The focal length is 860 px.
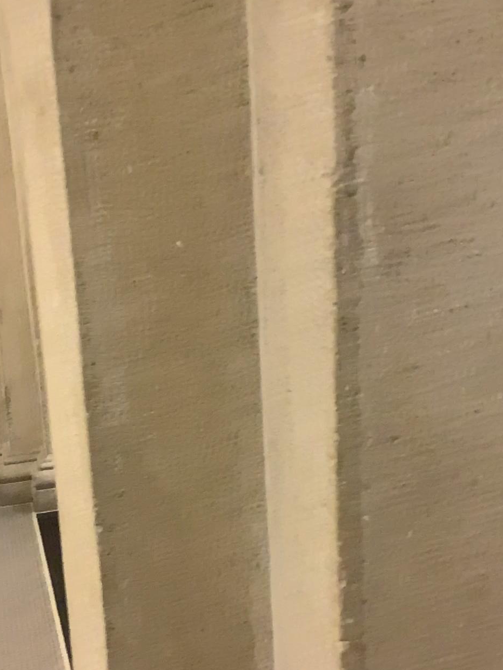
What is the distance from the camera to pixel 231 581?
908 mm

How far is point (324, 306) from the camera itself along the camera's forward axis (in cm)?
72

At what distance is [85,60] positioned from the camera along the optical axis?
778mm

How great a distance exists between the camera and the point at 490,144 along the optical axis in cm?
72

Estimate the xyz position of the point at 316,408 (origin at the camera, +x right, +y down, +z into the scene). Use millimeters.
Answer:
(57, 65, 762)

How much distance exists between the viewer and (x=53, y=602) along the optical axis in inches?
131

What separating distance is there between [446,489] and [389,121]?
1.04ft

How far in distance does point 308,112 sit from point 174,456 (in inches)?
14.2

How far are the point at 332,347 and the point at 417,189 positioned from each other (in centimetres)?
14

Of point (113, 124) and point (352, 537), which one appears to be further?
point (113, 124)

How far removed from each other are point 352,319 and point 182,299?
20cm

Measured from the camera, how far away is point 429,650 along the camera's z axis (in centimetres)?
78

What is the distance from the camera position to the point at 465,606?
31.0 inches

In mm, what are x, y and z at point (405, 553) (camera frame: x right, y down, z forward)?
(136, 194, 758)

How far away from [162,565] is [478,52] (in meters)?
0.57

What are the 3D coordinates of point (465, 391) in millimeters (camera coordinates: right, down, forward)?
(185, 50, 751)

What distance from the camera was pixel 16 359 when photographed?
4537mm

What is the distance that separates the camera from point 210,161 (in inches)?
32.6

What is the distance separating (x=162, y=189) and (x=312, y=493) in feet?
1.04
